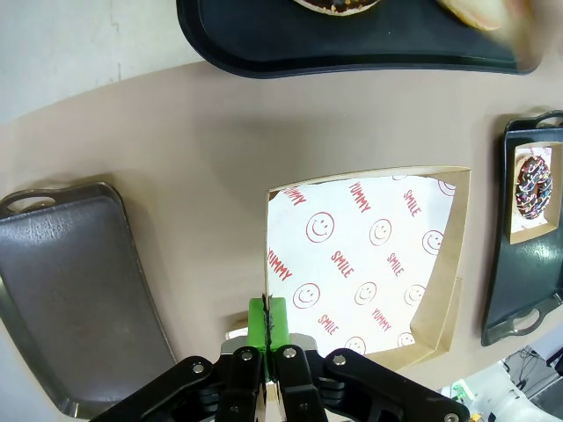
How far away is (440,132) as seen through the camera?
0.360 m

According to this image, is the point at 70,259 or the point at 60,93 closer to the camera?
the point at 60,93

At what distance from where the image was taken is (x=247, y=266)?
38.1 cm

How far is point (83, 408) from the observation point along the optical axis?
42.4 centimetres

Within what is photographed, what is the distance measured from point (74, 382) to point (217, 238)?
0.374 meters

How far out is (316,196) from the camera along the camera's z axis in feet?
0.526

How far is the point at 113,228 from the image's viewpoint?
1.135ft

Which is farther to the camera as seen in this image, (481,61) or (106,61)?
(481,61)

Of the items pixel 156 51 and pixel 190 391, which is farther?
pixel 156 51

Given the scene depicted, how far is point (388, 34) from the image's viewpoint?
1.039 ft

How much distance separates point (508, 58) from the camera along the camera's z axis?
1.104 feet

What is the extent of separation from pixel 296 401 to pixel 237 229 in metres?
0.294

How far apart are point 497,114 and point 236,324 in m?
0.469

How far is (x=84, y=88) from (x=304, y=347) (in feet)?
1.174

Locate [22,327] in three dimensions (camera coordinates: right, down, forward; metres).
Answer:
(-0.403, 0.175, 0.369)

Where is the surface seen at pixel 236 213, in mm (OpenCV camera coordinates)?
(-46, -4, 361)

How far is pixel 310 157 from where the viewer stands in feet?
1.158

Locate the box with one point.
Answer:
(366, 265)
